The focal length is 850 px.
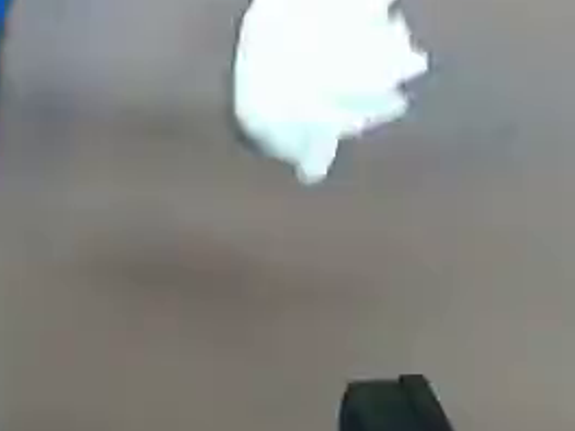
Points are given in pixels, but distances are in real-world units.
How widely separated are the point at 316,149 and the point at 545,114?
13.0cm

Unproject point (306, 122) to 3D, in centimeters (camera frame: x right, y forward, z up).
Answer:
(0.9, 44.7, 5.0)

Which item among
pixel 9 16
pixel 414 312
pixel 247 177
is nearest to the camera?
pixel 9 16

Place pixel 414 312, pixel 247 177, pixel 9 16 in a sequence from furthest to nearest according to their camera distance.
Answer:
pixel 414 312 → pixel 247 177 → pixel 9 16

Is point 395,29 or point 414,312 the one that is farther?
point 414,312

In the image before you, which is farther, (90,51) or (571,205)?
(571,205)

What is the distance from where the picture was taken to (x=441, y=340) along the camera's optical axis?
1.644 feet

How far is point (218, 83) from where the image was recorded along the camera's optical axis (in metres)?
0.45

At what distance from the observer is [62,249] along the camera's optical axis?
1.505ft

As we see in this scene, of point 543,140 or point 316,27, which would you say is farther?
point 543,140

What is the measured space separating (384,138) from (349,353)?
125 millimetres

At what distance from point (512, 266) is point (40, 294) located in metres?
0.27

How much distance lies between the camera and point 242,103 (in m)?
0.44

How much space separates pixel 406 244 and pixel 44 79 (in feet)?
0.72

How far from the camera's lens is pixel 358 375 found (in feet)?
1.64

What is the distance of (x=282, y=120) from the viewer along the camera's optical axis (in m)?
0.45

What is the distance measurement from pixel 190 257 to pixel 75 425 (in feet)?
0.39

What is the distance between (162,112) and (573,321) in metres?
0.27

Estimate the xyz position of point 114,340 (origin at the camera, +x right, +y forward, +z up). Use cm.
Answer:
(-9.7, 47.5, -7.0)

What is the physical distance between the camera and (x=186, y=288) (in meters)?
0.47

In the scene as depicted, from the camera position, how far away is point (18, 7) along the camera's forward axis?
1.396 feet

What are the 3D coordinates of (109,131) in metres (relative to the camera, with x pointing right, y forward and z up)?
(-0.096, 0.447, 0.045)

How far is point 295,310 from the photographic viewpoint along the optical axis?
48.5cm
